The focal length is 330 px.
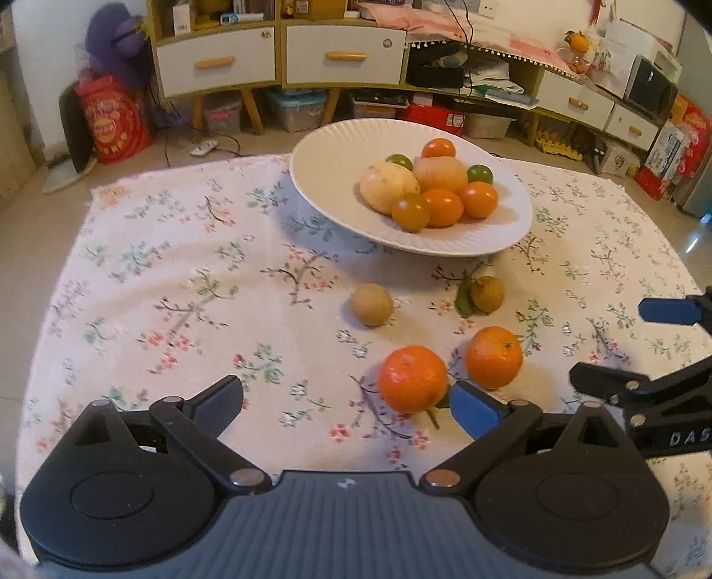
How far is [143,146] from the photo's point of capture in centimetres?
95.5

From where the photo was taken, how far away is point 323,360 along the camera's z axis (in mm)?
199

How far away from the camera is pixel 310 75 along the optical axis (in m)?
0.838

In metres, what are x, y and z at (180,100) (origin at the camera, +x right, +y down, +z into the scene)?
(-0.552, -0.679, 0.849)

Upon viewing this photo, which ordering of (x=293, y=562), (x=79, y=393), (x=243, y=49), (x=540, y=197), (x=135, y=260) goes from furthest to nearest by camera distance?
(x=243, y=49), (x=540, y=197), (x=135, y=260), (x=79, y=393), (x=293, y=562)

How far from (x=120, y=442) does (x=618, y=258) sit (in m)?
0.436

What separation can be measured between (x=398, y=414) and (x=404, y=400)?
0.020m

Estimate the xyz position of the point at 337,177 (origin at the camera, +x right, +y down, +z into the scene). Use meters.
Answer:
(-0.007, -0.111, 0.275)

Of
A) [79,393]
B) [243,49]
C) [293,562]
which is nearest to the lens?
[293,562]

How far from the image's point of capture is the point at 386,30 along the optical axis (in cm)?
73.5

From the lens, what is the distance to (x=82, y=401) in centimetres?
15.9

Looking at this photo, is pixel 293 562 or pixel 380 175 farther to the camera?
pixel 380 175

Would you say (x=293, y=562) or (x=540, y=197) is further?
(x=540, y=197)

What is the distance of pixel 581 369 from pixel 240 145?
109.2 cm

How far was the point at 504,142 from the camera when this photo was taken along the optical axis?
114.0cm

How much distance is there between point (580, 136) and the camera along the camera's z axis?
120.4cm

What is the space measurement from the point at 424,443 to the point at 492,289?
0.383 ft

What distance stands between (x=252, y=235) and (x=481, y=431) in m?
0.209

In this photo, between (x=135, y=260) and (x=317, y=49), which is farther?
(x=317, y=49)

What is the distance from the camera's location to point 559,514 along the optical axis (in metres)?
0.042

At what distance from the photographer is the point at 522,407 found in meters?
0.087

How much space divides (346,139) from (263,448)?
28.1 centimetres

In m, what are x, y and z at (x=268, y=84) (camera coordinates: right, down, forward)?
(-0.240, -0.680, 0.842)
